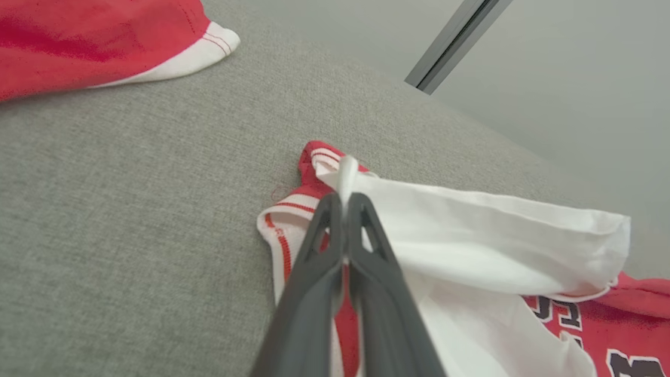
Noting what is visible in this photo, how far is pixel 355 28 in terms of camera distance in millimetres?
624

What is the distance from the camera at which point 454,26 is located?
2.010 feet

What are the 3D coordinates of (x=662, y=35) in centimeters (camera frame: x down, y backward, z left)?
(-26.1, -58.5, -55.9)

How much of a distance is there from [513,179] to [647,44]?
0.53 meters

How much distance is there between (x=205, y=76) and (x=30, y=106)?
8.5 centimetres

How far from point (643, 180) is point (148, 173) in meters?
1.02

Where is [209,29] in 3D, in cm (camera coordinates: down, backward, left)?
(-9.7, -22.6, 7.7)

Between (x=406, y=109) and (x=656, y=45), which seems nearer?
(x=406, y=109)

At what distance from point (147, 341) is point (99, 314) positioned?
0.02 metres

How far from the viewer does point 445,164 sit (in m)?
0.28

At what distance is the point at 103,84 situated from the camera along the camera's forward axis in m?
0.17

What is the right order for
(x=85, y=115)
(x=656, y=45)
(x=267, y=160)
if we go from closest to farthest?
(x=85, y=115) < (x=267, y=160) < (x=656, y=45)

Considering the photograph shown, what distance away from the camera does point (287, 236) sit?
16.2 cm

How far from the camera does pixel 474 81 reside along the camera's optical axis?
0.68 metres

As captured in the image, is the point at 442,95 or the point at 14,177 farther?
the point at 442,95

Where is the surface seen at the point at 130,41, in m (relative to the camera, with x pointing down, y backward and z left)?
(-0.072, -0.183, 0.101)

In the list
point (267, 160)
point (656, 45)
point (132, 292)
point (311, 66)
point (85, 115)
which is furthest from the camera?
point (656, 45)

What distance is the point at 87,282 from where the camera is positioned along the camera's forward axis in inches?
4.93

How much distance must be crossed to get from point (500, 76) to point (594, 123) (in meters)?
0.24

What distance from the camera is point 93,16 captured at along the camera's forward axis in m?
0.17

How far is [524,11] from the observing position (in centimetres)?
58.5

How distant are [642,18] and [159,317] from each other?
79.1cm

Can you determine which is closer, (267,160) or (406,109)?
(267,160)
